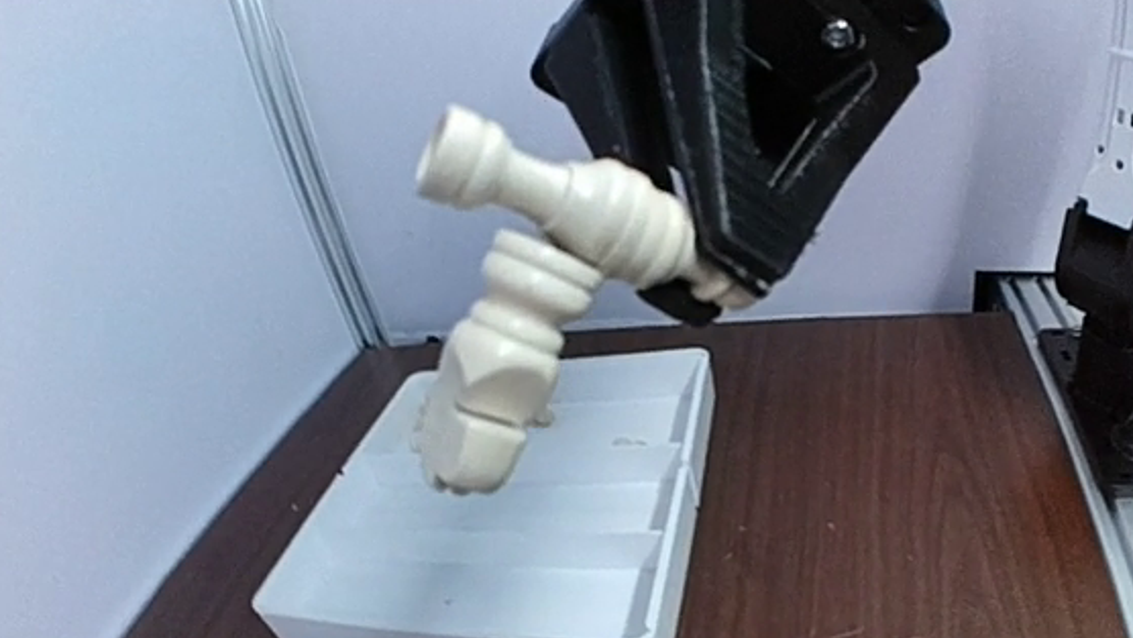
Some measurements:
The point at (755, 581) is 0cm above the table.
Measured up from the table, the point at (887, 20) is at 29cm.
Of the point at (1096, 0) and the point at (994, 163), the point at (994, 163) is lower.
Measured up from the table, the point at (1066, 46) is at 23cm.
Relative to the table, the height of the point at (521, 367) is 26cm.
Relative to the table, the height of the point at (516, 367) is 26cm.
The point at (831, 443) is 0cm above the table.
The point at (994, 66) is 21cm above the table.
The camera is 31cm above the table.
